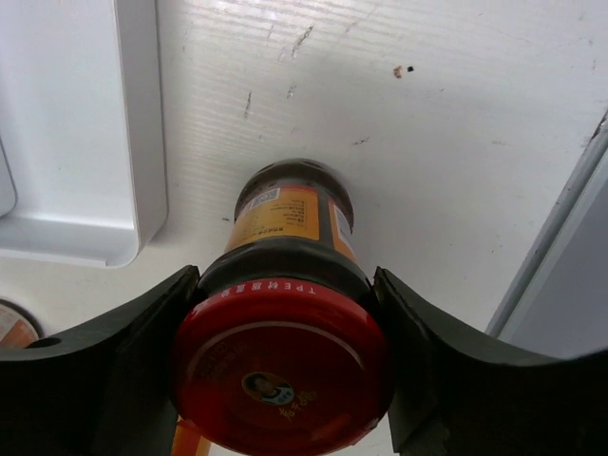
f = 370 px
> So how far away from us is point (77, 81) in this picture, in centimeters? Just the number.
19.3
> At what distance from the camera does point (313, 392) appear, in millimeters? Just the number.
105
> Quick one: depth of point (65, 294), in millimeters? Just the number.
260
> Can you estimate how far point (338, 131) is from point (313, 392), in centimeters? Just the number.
14.2
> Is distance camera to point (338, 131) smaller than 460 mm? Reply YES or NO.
YES
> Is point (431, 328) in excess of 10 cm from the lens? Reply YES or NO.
NO
